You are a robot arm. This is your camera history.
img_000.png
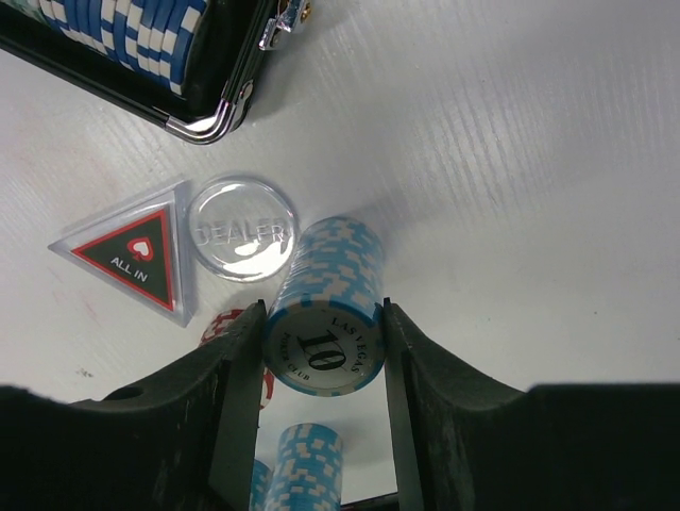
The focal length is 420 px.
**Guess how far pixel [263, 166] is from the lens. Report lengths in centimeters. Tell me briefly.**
Around 17.5 centimetres.

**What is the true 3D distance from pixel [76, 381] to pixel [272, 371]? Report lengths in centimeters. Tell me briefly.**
Roughly 17.1 centimetres.

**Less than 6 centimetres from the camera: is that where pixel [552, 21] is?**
no

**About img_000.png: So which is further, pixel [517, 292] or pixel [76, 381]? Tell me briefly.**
Pixel [76, 381], by depth.

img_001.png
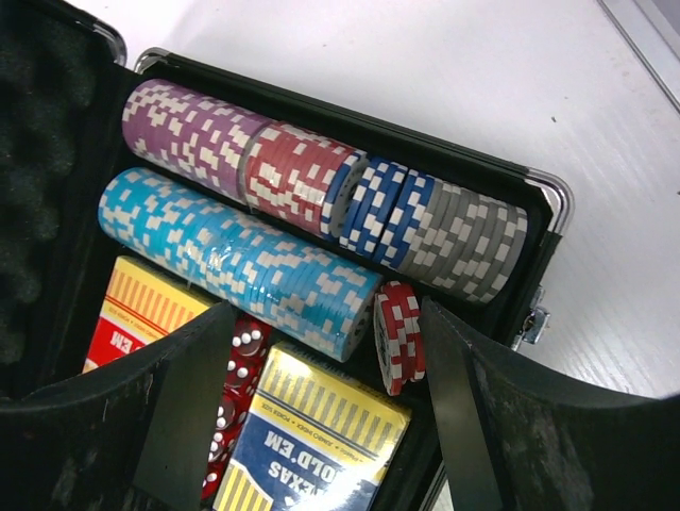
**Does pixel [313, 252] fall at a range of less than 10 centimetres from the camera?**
no

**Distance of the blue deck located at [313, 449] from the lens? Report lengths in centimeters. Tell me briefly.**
Close to 17.7 centimetres.

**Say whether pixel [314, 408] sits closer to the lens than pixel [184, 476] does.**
no

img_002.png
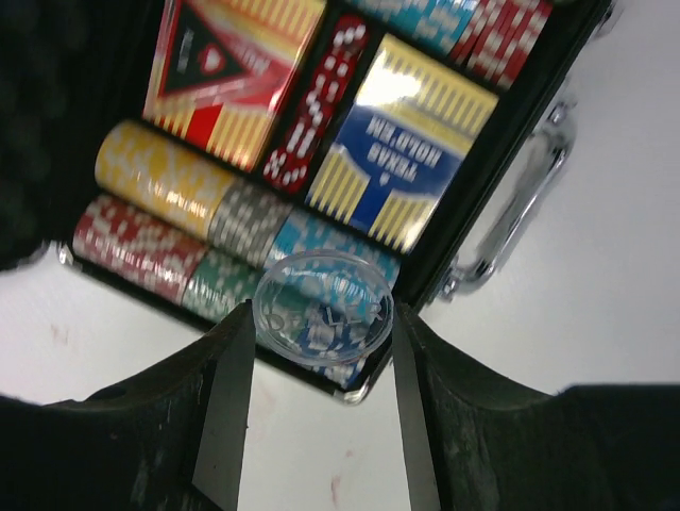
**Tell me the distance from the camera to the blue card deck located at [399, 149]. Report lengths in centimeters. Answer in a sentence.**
It's 21.6 centimetres away.

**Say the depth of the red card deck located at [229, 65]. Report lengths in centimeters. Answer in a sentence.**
It's roughly 21.0 centimetres from the lens.

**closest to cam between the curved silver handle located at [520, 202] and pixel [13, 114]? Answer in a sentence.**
Pixel [13, 114] is closer.

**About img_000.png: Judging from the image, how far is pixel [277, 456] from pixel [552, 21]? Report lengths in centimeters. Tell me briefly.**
Best guess: 24.3 centimetres.

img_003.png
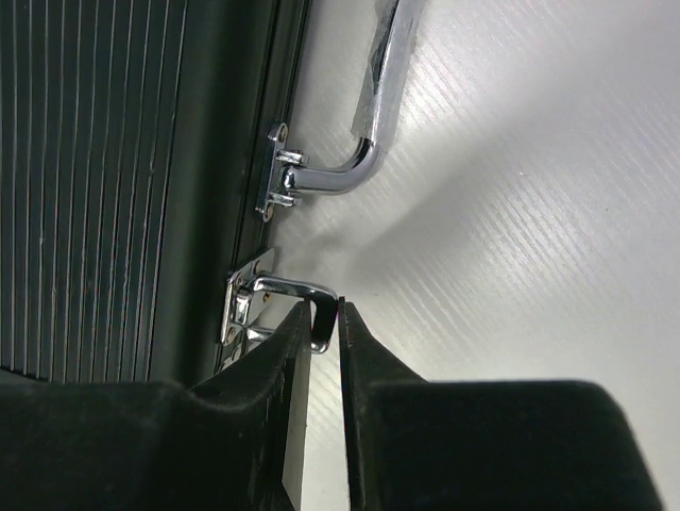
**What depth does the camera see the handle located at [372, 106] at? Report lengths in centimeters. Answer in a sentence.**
The camera is 15.5 centimetres from the handle located at [372, 106].

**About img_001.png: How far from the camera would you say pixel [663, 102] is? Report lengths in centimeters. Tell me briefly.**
16.1 centimetres.

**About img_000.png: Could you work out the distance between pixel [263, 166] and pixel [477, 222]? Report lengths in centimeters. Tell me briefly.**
About 9.5 centimetres.

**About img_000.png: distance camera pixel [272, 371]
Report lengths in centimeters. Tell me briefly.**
About 13.6 centimetres from the camera.

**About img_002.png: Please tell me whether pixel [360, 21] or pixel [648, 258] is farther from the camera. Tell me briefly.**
Pixel [648, 258].

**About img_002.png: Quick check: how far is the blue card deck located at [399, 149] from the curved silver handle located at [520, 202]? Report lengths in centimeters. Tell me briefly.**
Somewhere around 8.5 centimetres.

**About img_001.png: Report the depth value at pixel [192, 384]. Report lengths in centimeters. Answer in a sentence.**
I'd say 10.6 centimetres.

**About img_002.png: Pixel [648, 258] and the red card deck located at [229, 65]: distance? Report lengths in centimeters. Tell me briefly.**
Looks like 27.0 centimetres.

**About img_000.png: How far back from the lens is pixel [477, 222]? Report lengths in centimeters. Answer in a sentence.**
That's 18.1 centimetres.

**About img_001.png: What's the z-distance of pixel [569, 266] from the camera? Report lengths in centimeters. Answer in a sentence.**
I'd estimate 17.3 centimetres.

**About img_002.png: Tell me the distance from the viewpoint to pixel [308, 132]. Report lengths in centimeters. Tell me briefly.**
About 22.2 centimetres.

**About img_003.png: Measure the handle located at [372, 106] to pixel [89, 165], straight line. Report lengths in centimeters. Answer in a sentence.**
I get 9.6 centimetres.

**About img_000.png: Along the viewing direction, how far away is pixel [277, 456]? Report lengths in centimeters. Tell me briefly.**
23.6 centimetres from the camera.

